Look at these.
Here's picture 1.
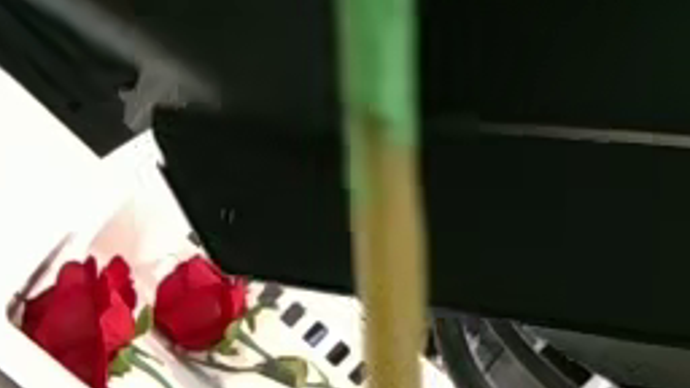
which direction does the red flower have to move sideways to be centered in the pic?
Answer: Right.
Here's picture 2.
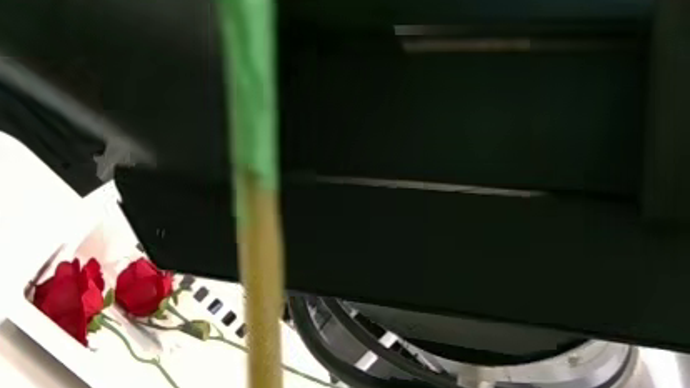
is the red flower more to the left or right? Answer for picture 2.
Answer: Left.
